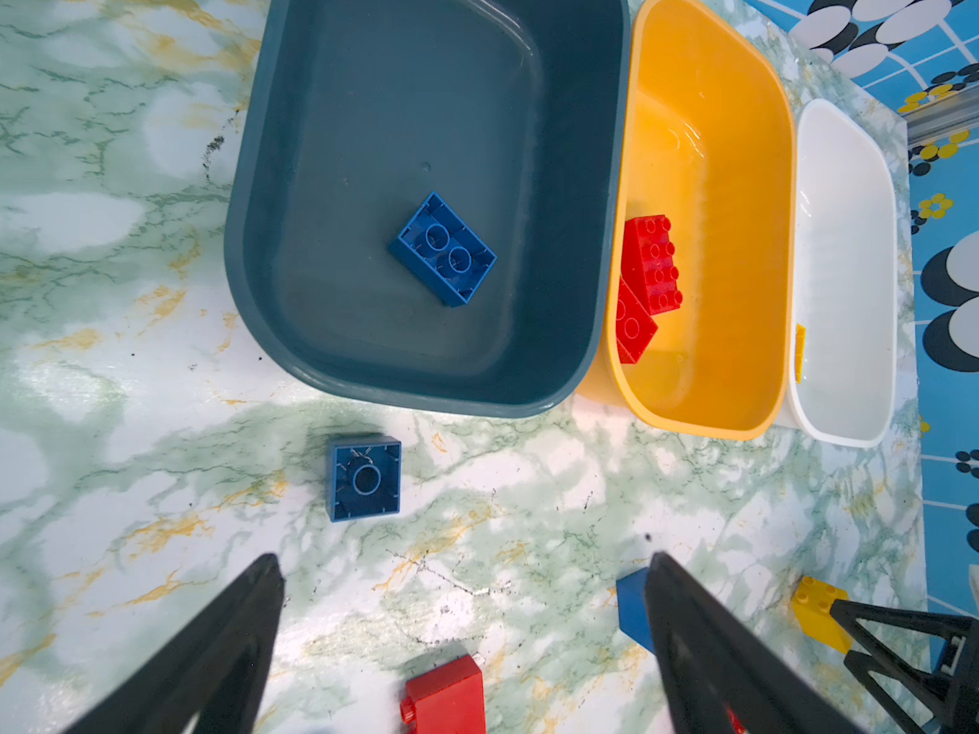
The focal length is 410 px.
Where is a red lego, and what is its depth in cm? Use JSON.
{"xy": [442, 704], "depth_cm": 21.1}
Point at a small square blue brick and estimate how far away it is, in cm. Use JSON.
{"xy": [631, 586], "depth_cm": 28.0}
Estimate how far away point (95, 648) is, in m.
0.165
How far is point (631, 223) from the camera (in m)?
0.283
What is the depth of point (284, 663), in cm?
19.4
